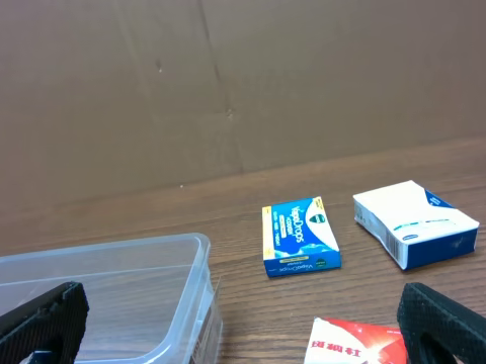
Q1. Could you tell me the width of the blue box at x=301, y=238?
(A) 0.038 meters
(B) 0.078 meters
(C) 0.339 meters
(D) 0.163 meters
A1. (B) 0.078 meters

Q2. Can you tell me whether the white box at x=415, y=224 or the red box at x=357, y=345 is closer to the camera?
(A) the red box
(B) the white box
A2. (A) the red box

